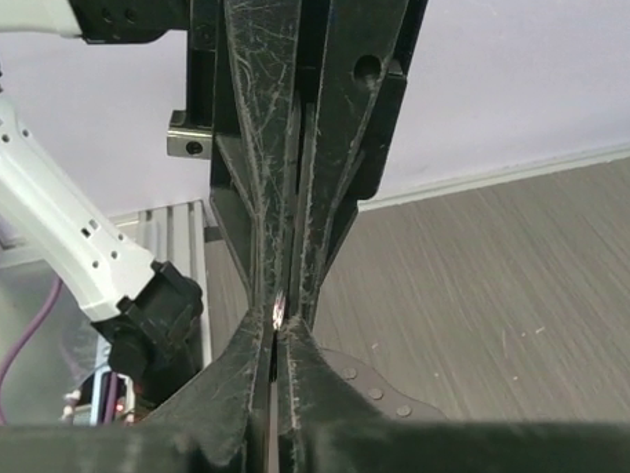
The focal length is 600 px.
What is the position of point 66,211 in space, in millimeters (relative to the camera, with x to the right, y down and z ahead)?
(-195, -19, 458)

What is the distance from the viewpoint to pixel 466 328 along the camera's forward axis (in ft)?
2.036

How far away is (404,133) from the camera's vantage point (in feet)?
2.740

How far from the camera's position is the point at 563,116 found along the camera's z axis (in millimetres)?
863

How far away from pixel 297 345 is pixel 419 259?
0.600m

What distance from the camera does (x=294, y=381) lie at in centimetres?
9.7

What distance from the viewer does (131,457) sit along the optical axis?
3.3 centimetres

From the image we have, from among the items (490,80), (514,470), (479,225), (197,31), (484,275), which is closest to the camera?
(514,470)

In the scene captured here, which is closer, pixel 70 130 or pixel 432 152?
pixel 70 130

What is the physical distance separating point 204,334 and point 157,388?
108 mm

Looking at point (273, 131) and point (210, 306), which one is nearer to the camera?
point (273, 131)

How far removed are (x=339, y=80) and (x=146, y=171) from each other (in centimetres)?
68.3

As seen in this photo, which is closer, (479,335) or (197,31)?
(197,31)

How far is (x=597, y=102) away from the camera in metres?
0.859

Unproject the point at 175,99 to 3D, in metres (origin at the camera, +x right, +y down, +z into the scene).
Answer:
(-0.174, -0.170, 0.742)

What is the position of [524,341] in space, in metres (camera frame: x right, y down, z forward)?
(0.208, 0.105, 0.601)

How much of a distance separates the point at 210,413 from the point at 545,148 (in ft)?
2.940

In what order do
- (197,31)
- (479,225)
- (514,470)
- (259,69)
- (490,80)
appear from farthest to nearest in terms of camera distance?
(490,80), (479,225), (197,31), (259,69), (514,470)

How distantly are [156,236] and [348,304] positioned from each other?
0.291 metres

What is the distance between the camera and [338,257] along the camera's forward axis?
0.723 meters

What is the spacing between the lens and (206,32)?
0.178m

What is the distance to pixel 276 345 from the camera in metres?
0.121

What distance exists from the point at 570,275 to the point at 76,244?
50.9 centimetres
